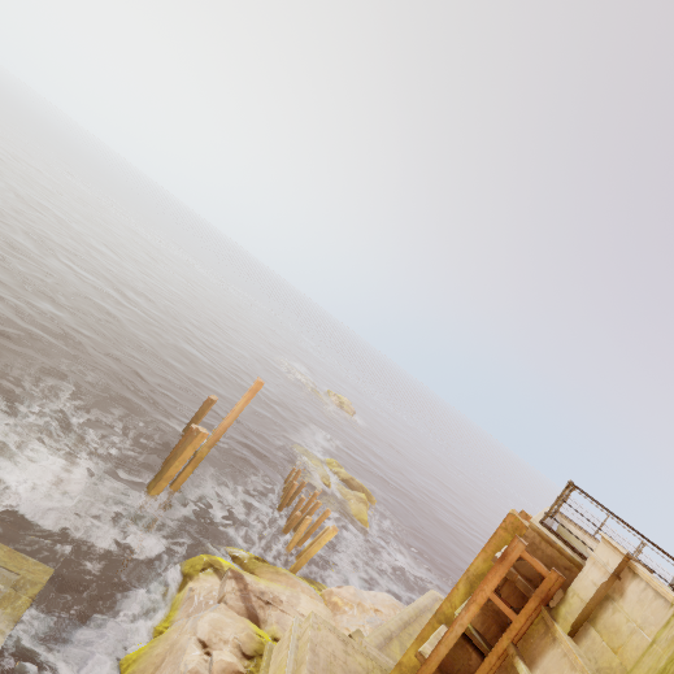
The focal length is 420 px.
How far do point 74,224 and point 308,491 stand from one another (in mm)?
43012

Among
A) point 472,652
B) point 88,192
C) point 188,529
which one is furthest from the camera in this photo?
point 88,192

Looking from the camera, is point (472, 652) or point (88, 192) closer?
point (472, 652)

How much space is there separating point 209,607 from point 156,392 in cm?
1540

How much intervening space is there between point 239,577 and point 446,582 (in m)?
20.7

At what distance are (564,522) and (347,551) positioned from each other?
13328 millimetres

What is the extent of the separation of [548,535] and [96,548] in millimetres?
12461

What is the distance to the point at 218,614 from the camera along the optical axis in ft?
35.3

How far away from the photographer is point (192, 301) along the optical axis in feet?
177

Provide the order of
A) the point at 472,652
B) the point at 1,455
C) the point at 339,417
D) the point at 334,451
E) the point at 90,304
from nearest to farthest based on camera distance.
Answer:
the point at 472,652 → the point at 1,455 → the point at 90,304 → the point at 334,451 → the point at 339,417

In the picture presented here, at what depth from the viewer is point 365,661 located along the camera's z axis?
9.76 metres

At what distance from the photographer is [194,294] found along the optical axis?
59.5 meters

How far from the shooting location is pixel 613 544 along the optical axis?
21.0 feet

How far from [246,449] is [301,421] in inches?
531

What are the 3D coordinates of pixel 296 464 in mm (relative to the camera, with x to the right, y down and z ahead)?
(-2487, 8182, 27224)

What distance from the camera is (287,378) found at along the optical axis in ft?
163

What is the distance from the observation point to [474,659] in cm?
729

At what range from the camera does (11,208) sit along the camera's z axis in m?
37.6

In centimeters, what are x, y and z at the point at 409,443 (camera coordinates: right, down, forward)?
(1240, 1780, 6952)

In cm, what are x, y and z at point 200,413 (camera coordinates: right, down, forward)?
(-622, 353, 1972)

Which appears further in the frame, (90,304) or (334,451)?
(334,451)

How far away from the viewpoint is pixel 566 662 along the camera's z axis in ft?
19.6
